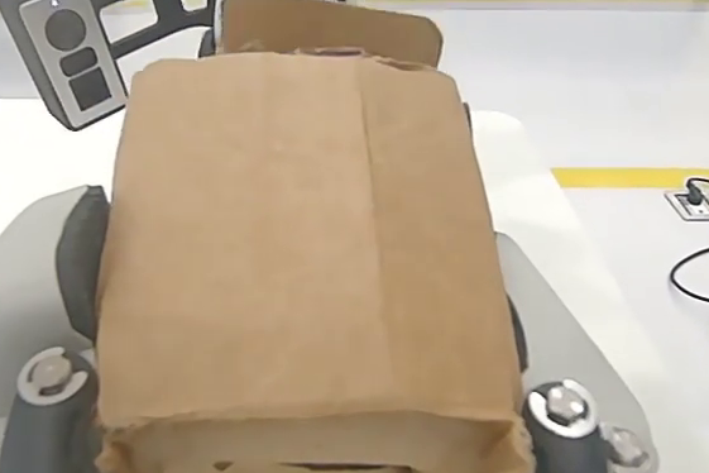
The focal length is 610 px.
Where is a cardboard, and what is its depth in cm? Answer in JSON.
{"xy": [309, 364], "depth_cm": 8.8}
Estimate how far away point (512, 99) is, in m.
2.026
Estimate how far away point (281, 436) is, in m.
0.087
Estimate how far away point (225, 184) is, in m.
0.107
